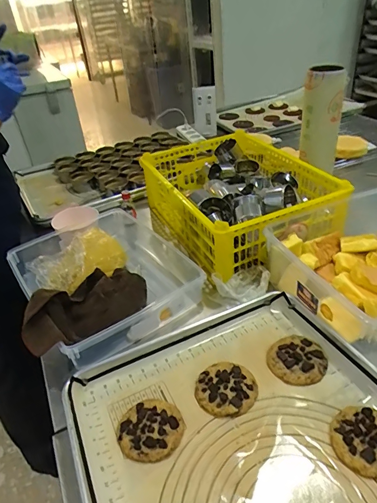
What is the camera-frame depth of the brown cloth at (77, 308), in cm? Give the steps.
Opposite edges: (21, 330), (146, 283)
True size across the line of sight ≈ 23.5 cm
Apparent size = √((146 - 21)² + (330 - 283)²) = 134 px
Focal length ≈ 380 px
Depth = focal length · true size / apparent size = 380 · 23.5 / 134 = 66.6 cm
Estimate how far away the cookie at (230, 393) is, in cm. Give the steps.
Opposite edges: (194, 390), (258, 389)
True size across the line of sight ≈ 9.1 cm
Apparent size = √((258 - 194)² + (390 - 389)²) = 64 px
Depth = focal length · true size / apparent size = 380 · 9.1 / 64 = 54.0 cm
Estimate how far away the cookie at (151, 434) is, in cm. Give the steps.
Opposite edges: (116, 429), (185, 429)
True size across the line of sight ≈ 9.0 cm
Apparent size = 185 - 116 = 69 px
Depth = focal length · true size / apparent size = 380 · 9.0 / 69 = 49.6 cm
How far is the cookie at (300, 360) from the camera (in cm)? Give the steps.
Opposite edges: (266, 360), (328, 360)
True size across the line of sight ≈ 9.3 cm
Apparent size = 328 - 266 = 62 px
Depth = focal length · true size / apparent size = 380 · 9.3 / 62 = 57.0 cm
